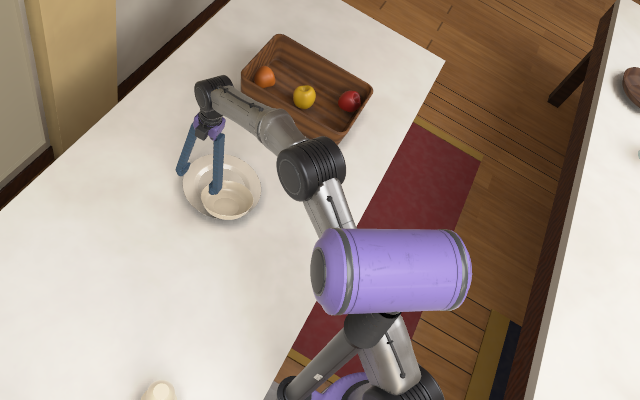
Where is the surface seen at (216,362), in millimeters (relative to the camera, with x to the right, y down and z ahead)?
(-312, 490, 1668)

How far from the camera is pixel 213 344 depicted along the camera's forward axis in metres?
1.693

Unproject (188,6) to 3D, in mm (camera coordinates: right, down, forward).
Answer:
(-748, -1101, 3145)

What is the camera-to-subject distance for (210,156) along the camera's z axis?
203.0 centimetres

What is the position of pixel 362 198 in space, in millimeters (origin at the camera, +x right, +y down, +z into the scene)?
(166, -6, 2154)

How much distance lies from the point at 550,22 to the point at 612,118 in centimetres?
221.5

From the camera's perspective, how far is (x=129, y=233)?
5.918 ft

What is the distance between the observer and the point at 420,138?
11.330 feet

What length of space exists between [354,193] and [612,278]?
3.533 feet

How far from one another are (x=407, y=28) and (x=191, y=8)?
5.292 feet

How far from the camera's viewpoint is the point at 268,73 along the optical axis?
223.7 centimetres

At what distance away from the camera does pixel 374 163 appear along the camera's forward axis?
2266 millimetres

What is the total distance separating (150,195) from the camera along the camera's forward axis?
1.898m

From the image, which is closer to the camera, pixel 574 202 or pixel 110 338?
pixel 110 338

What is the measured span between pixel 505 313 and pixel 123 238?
2059mm

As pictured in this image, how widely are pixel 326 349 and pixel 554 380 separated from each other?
3.783 feet

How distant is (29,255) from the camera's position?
1.675 m

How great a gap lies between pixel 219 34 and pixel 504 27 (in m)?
2.828

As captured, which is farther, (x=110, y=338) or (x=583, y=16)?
(x=583, y=16)

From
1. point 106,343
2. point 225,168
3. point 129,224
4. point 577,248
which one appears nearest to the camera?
point 106,343

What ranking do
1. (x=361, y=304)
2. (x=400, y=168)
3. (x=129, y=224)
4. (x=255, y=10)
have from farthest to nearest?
(x=400, y=168), (x=255, y=10), (x=129, y=224), (x=361, y=304)

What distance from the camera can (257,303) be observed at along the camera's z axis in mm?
1804
